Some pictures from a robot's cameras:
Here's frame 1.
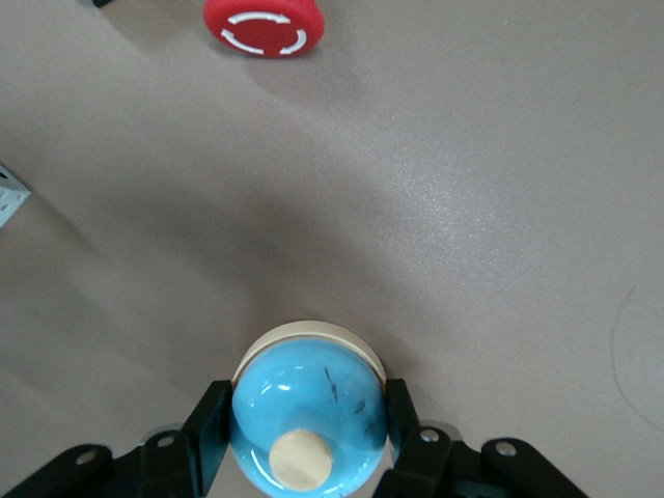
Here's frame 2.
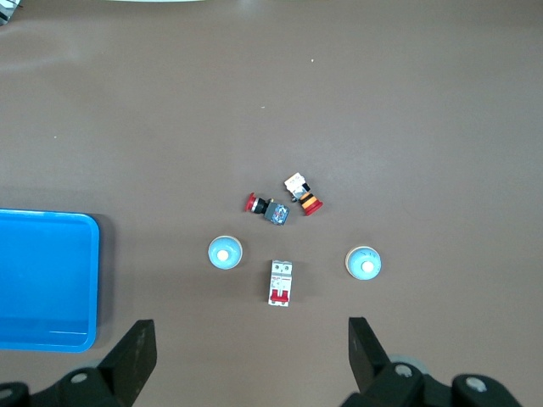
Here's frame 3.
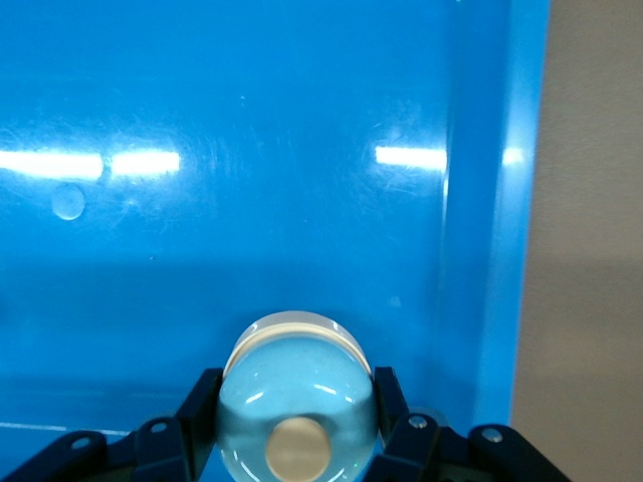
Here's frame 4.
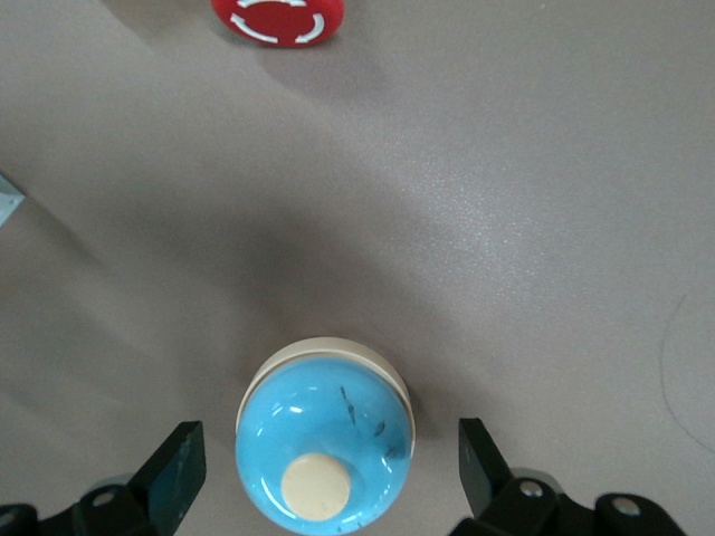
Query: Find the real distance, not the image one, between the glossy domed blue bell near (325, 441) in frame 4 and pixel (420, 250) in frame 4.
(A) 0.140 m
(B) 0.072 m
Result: B
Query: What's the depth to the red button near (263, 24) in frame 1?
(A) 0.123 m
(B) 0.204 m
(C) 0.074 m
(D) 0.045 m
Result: A
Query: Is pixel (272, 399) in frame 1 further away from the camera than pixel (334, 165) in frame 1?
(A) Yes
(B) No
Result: B
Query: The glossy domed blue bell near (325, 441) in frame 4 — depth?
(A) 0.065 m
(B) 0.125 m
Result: B
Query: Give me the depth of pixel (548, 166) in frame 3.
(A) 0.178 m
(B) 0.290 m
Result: A
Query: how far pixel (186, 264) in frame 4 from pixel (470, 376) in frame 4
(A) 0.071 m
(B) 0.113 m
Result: B
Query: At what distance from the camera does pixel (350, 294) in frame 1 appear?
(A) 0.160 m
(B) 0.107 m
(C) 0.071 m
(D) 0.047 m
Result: A
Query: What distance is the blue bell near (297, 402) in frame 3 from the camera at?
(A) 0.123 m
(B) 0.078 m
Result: A
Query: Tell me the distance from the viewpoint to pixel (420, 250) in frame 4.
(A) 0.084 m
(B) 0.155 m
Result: B
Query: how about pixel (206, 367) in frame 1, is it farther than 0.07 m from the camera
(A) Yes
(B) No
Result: A
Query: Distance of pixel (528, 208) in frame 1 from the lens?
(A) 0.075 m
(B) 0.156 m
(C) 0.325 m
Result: B
